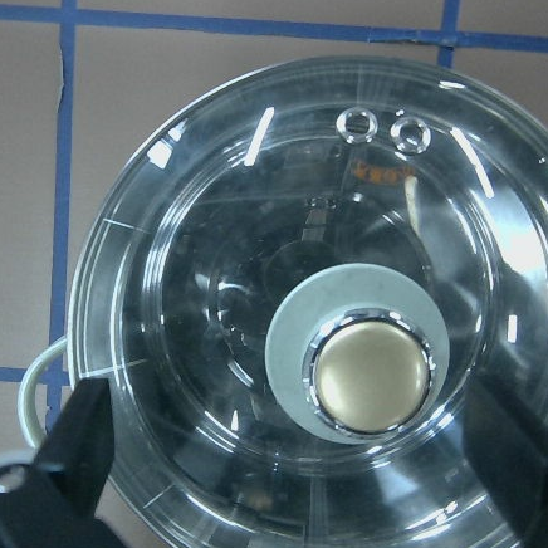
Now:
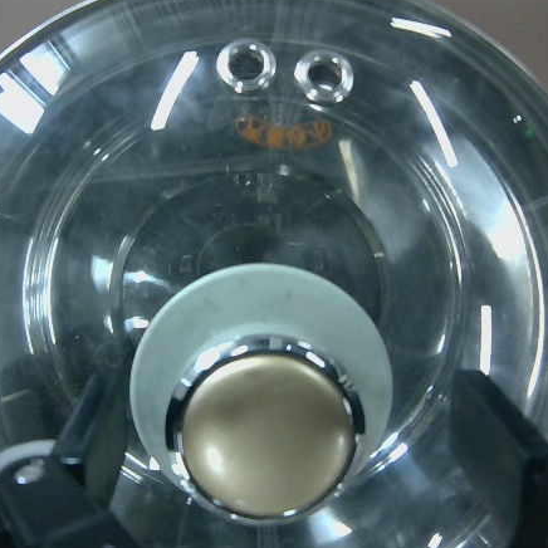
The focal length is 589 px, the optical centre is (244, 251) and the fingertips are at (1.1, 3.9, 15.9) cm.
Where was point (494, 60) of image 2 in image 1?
[529, 127]
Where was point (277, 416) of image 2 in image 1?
[378, 362]
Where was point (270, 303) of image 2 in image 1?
[369, 289]
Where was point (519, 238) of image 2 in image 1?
[541, 259]
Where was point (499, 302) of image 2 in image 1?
[522, 312]
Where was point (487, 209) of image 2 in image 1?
[515, 235]
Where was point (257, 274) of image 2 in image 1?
[359, 270]
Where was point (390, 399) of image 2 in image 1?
[447, 364]
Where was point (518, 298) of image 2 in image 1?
[537, 309]
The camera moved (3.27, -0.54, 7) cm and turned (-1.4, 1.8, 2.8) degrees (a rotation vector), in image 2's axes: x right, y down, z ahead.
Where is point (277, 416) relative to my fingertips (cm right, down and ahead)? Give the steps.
In image 1: (378, 362)
Lens distortion: small
With the camera's turn undone = (378, 362) rotated by (1.4, -1.8, -2.8) degrees = (363, 340)
Shift in x = 363 − 277 = 86 px
Pixels from centre = 363 − 244 = 119 px
Depth = (focal length × move right − pixels from centre × move ahead) / shift = (589 × 3.27 − 119 × 7) / 86 = (1926.03 − 833) / 86 = 1093.03 / 86 = 12.7 cm
Right of the camera = (x − centre x) × depth / focal length = (277 − 244) × 12.7 / 589 = 0.7 cm
Down from the camera = (y − centre y) × depth / focal length = (416 − 251) × 12.7 / 589 = 3.6 cm
From the fingertips = (right, down, depth) − fingertips = (0.7, 3.6, 12.7) − (1.1, 3.9, 15.9) = (-0.4, -0.3, -3.2) cm
Would the fingertips close on that exact spot? maybe
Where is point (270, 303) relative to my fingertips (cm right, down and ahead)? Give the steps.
In image 1: (369, 289)
Lens distortion: small
With the camera's turn undone = (369, 289) rotated by (1.4, -1.8, -2.8) degrees = (351, 269)
Shift in x = 351 − 270 = 81 px
Pixels from centre = 351 − 244 = 107 px
Depth = (focal length × move right − pixels from centre × move ahead) / shift = (589 × 3.27 − 107 × 7) / 81 = (1926.03 − 749) / 81 = 1177.03 / 81 = 14.5 cm
Right of the camera = (x − centre x) × depth / focal length = (270 − 244) × 14.5 / 589 = 0.6 cm
Down from the camera = (y − centre y) × depth / focal length = (303 − 251) × 14.5 / 589 = 1.3 cm
From the fingertips = (right, down, depth) − fingertips = (0.6, 1.3, 14.5) − (1.1, 3.9, 15.9) = (-0.5, -2.6, -1.4) cm
Would the fingertips close on that exact spot? no
